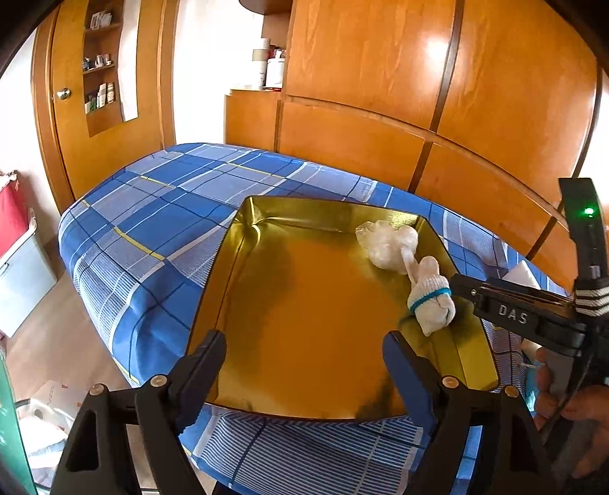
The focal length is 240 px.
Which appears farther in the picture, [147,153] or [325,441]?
[147,153]

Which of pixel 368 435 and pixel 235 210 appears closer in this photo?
pixel 368 435

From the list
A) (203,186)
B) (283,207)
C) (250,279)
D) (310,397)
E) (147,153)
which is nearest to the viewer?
(310,397)

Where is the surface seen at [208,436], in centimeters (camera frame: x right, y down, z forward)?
(-8.1, 15.5, 13.9)

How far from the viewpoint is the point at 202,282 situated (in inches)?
10.24

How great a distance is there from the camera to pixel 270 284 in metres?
0.269

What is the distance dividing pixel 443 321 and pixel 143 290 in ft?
1.094

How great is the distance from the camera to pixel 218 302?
225mm

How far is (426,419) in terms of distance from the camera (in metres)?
0.056

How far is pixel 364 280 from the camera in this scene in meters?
0.288

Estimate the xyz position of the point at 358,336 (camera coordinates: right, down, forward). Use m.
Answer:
(0.056, 0.091, 0.228)

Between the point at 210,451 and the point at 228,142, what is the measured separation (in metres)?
0.838

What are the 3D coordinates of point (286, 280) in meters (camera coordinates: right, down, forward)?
(-0.021, 0.039, 0.276)

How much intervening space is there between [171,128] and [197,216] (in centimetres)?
162.6

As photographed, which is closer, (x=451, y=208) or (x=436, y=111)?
(x=436, y=111)

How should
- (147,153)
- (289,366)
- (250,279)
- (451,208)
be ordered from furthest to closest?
(147,153), (451,208), (250,279), (289,366)

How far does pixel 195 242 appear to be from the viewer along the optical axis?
0.309m

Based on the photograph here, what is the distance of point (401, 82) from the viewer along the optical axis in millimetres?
390

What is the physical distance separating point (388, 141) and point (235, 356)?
1.704ft

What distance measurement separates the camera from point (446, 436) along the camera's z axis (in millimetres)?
41

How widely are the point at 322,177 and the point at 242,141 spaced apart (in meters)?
0.354

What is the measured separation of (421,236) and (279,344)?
0.258 m

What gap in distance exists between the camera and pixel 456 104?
35.5 cm
